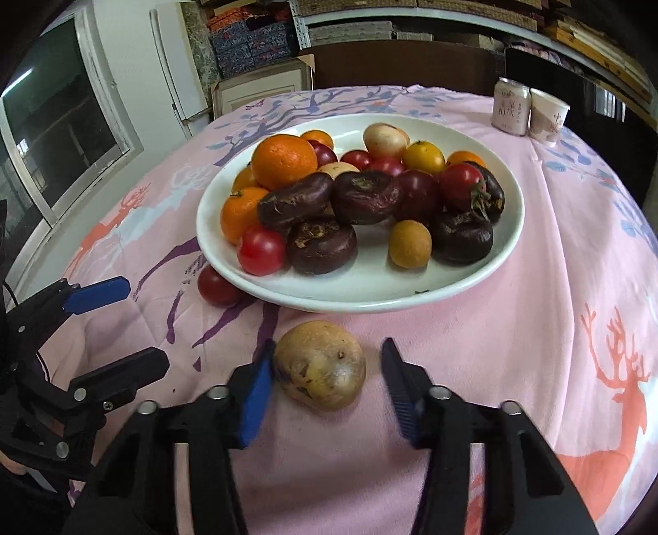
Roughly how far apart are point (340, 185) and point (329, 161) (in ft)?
0.211

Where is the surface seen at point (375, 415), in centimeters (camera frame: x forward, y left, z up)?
(10.6, -2.1, -6.3)

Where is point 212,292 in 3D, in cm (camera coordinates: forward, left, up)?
(14.6, 7.4, -0.7)

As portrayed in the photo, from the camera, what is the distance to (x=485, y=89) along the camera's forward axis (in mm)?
687

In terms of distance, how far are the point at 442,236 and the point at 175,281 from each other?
201mm

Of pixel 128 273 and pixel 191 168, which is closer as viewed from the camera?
pixel 128 273

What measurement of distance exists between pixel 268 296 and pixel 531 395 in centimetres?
14.3

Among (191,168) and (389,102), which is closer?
(191,168)

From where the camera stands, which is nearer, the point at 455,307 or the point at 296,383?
the point at 296,383

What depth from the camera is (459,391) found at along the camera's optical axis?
0.341 feet

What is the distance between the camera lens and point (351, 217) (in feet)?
0.448

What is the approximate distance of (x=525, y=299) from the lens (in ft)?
0.408

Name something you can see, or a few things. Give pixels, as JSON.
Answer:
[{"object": "white plate", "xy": [452, 277]}]

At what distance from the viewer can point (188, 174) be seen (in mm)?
307

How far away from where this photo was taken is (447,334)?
125 millimetres

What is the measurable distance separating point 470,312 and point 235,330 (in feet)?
0.462

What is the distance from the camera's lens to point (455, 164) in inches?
4.97

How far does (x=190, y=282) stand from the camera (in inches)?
7.07
